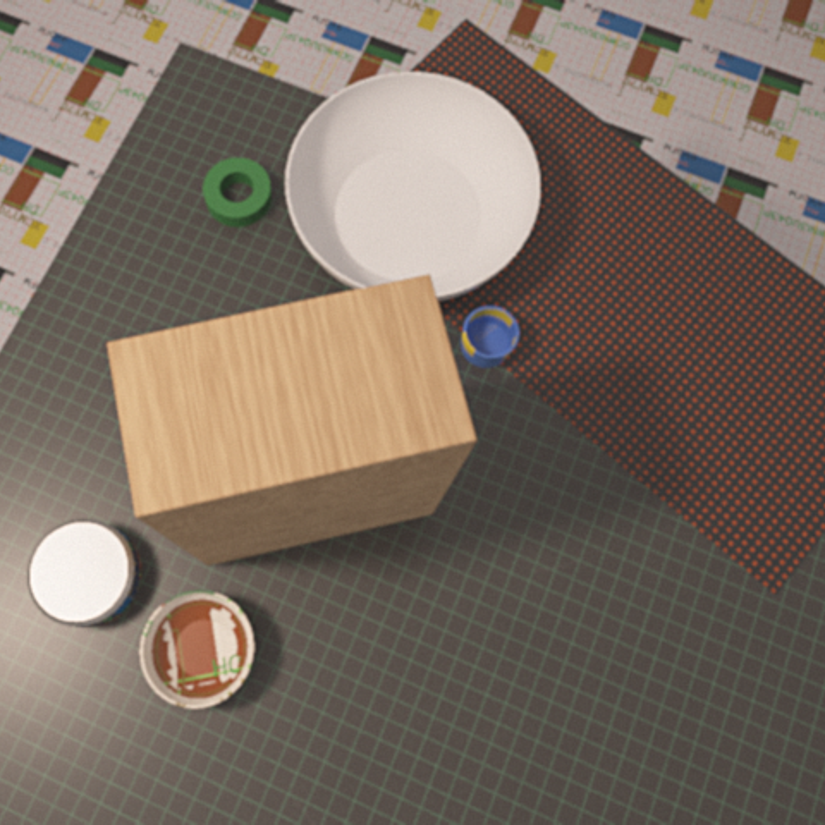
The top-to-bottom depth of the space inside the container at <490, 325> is 2.8 cm.
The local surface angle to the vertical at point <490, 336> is 89 degrees.
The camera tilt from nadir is 17 degrees.
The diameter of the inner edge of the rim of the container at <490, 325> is 4.4 cm.
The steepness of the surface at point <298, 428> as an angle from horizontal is 0 degrees.
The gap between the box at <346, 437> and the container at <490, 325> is 6.7 cm.
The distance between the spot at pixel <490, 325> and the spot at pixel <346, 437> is 33.0 cm.
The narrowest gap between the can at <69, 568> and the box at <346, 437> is 5.3 cm.
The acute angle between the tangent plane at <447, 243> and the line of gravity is 90 degrees.
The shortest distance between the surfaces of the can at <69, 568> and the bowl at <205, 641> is 2.8 cm.
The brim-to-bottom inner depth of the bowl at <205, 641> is 3.2 cm.
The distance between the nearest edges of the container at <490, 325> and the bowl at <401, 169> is 1.9 cm.
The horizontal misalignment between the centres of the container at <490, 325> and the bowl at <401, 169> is 14.4 cm.
